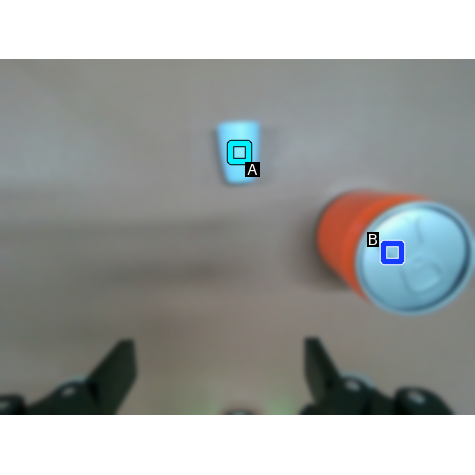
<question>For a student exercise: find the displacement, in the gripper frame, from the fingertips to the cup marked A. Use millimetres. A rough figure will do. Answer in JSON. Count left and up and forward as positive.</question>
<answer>{"left_mm": -14, "up_mm": 171, "forward_mm": 365}</answer>
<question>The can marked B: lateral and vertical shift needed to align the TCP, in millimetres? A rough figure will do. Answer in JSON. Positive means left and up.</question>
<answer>{"left_mm": -225, "up_mm": 13}</answer>
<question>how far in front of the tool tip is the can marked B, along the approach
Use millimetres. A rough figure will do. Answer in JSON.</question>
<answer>{"value_mm": 232}</answer>
